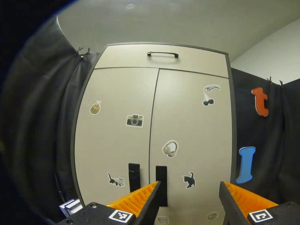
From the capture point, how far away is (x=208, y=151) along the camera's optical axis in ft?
1.048

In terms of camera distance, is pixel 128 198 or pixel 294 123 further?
pixel 294 123

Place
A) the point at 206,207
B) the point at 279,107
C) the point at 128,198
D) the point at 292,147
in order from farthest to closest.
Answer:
the point at 279,107
the point at 292,147
the point at 206,207
the point at 128,198

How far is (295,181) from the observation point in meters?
0.325

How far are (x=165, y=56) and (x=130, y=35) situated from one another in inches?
66.53

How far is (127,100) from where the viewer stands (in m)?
0.383

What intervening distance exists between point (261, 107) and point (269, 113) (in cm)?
10.6

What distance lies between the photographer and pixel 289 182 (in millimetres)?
363

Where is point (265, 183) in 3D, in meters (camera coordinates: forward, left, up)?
(0.516, -0.775, -0.573)

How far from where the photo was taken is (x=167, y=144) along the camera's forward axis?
33.4 centimetres

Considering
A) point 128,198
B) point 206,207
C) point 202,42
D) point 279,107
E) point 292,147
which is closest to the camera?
point 128,198

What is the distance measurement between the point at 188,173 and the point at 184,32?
1.917m

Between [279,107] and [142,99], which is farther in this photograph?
[279,107]

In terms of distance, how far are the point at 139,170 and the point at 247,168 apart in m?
0.717

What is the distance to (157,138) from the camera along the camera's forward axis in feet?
1.123

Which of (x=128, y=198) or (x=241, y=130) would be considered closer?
(x=128, y=198)

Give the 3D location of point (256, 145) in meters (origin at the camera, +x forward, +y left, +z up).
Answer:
(0.624, -0.697, -0.250)

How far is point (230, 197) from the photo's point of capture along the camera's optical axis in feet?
0.252

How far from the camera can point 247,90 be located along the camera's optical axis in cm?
73.7

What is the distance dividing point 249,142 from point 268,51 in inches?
67.50

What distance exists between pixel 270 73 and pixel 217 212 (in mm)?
1826

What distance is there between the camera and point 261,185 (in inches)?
20.30

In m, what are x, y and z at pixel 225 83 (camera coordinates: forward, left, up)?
(0.390, -0.253, 0.124)
